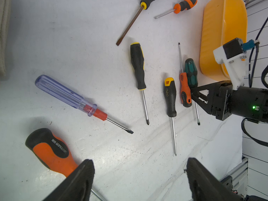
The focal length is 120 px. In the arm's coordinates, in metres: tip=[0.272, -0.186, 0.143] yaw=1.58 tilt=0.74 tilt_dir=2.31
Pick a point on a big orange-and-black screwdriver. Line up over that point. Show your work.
Big orange-and-black screwdriver: pixel (49, 150)
Spot straight below the gripper: (94, 127)
Offset right in the image ≈ -0.060 m
Offset up in the image ≈ -0.011 m
Image right, in the arm's axes = (cos(yaw), sin(yaw)) = (cos(1.58), sin(1.58)) = (-0.009, 1.000)
Image up, in the arm's axes = (-sin(yaw), cos(yaw)) = (-1.000, -0.009)
Move = offset right · image right + offset up · image up = -0.060 · (-0.009, 1.000) + (-0.011) · (-1.000, -0.009) = (0.012, -0.060) m
Target = tip + move = (0.272, -0.186) + (0.012, -0.060) = (0.284, -0.246) m
Distance to move = √(0.012² + (-0.060)²) = 0.061 m
Lined up already (within 0.02 m)? 0.061 ≥ 0.02, so no
